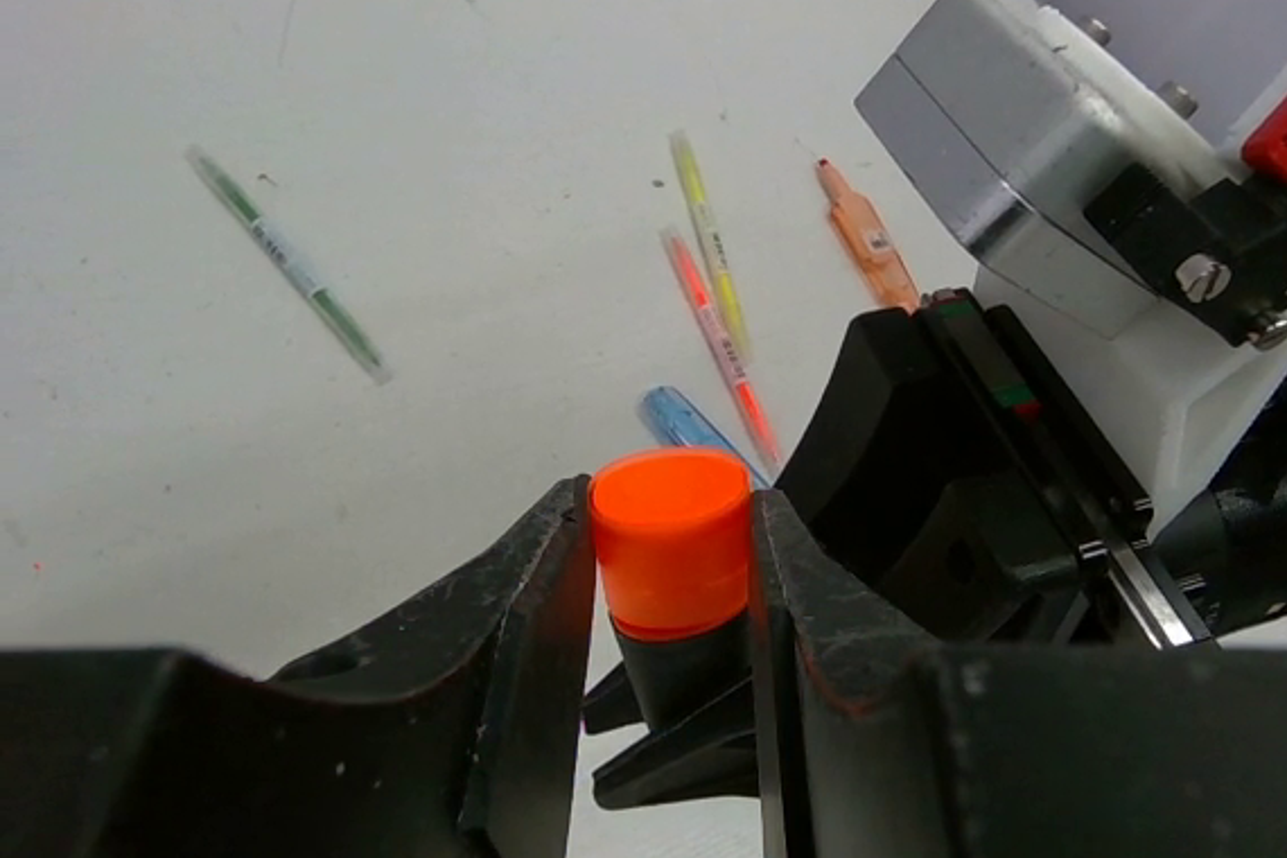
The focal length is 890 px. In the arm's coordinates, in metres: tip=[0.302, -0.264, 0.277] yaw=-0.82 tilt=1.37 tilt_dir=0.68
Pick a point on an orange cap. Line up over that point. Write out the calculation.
Orange cap: at (669, 506)
Where the gripper would land: (673, 507)
Error right in the image: about -0.004 m
Error up in the image: about -0.004 m
Image right, in the arm's axes = (cos(yaw), sin(yaw)) = (cos(-0.82), sin(-0.82)) = (0.682, -0.731)
Image up, in the arm's axes = (-sin(yaw), cos(yaw)) = (0.731, 0.682)
Move = error right * image right + error up * image up = -0.004 * (0.682, -0.731) + (-0.004) * (0.731, 0.682) = (-0.006, 0.000) m
Goal = tip + move = (0.302, -0.264) + (-0.006, 0.000) = (0.296, -0.264) m
Length of the move = sqrt((-0.006)^2 + 0.000^2) = 0.006 m
Lined up to begin with (within 0.02 m)? 0.006 < 0.02, so yes
